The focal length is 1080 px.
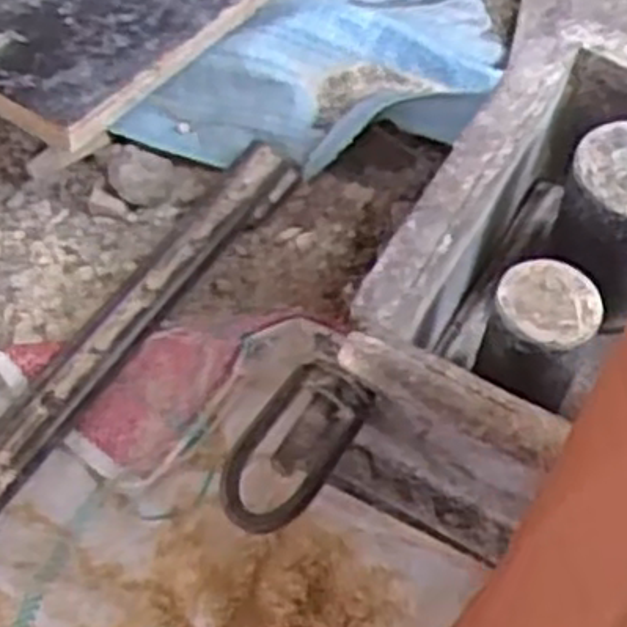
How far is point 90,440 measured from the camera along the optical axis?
1.745ft

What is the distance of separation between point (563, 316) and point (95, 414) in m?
0.24

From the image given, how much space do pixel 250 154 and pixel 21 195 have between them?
0.450 feet

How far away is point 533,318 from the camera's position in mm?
447

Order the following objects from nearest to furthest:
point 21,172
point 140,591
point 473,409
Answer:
point 473,409
point 140,591
point 21,172

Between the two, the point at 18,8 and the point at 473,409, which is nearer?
the point at 473,409

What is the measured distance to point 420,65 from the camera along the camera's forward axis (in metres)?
0.66

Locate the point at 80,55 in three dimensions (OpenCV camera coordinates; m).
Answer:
(-0.131, -0.146, 0.598)

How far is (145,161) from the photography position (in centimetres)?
62.0

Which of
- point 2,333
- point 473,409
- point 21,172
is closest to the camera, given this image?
point 473,409

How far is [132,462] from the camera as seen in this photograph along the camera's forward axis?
1.725 ft

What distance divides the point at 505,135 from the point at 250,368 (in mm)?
174

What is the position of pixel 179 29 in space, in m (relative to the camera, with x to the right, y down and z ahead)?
(-0.078, -0.167, 0.620)

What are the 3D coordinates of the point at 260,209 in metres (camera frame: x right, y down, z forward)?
(-0.031, -0.060, 0.613)

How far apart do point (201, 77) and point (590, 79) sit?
0.785ft

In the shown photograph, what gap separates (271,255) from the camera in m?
0.61

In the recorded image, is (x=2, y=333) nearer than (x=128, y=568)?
No

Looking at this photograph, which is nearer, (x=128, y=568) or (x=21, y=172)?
(x=128, y=568)

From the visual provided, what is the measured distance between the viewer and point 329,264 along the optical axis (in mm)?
605

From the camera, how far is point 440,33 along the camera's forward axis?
680 millimetres

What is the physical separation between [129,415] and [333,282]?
5.43 inches

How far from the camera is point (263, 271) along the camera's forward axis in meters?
0.60

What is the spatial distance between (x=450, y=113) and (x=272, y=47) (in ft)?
0.41
